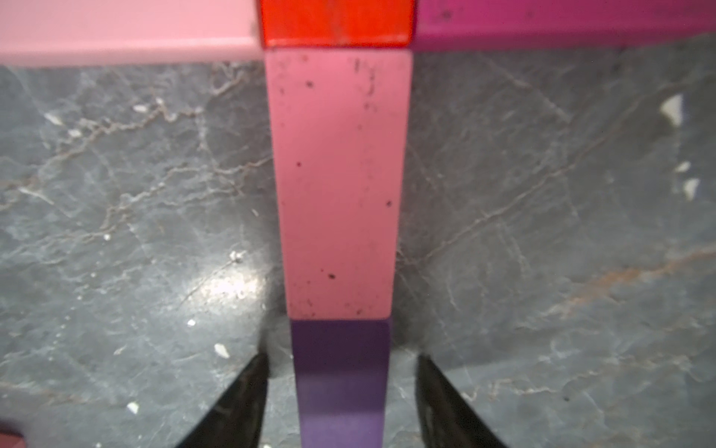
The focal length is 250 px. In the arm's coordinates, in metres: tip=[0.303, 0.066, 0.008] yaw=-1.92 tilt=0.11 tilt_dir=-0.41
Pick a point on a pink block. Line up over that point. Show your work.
Pink block: pixel (339, 94)
Where the gripper would land: (346, 368)
Gap right in the image ≈ -0.003 m
Gap up in the image ≈ 0.086 m
Image right, in the arm's axes = (cos(yaw), sin(yaw)) = (cos(-1.92), sin(-1.92)) = (-0.342, -0.940)
Image up, in the arm's axes = (-sin(yaw), cos(yaw)) = (0.940, -0.342)
Move = gap right × image right + gap up × image up = -0.003 × (-0.342, -0.940) + 0.086 × (0.940, -0.342) = (0.082, -0.027) m
New position = tip + move = (0.303, 0.066) + (0.082, -0.027) = (0.385, 0.039) m
Distance to move = √(0.082² + (-0.027)²) = 0.086 m
Lined up before the move (within 0.02 m)? 0.086 ≥ 0.02, so no
